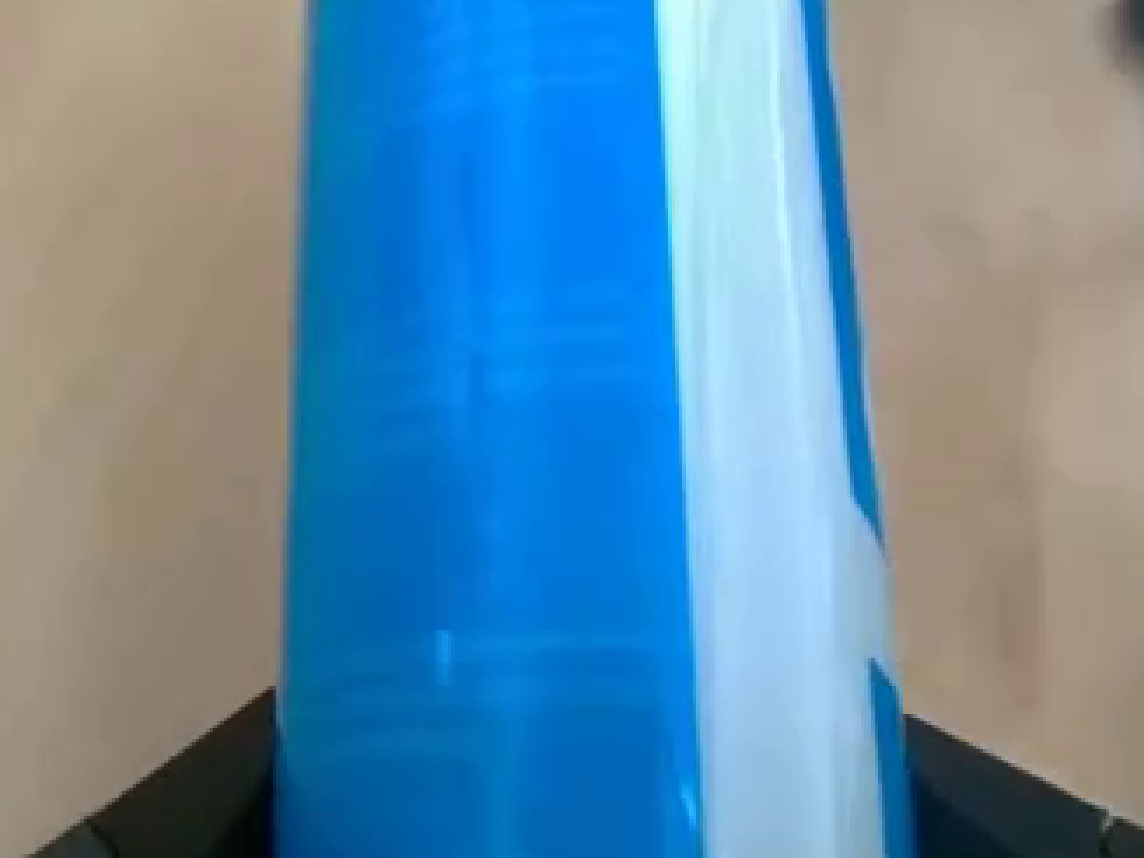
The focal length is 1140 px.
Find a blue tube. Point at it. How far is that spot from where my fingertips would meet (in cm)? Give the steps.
Where the fingertips would meet: pixel (569, 741), depth ≈ 11.0 cm
Blue tube: pixel (582, 779), depth ≈ 6.7 cm
Ahead = object depth − fingertip depth = 6.7 − 11.0 = -4.3 cm
Right of the fingertips ≈ -0.3 cm
Down from the fingertips ≈ -0.5 cm
Straight-line distance = √(ahead² + right² + down²) = √((-4.3)² + (-0.3)² + (-0.5)²) = 4.3 cm
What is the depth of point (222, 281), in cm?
20.4
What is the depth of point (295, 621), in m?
0.08
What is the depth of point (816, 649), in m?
0.07
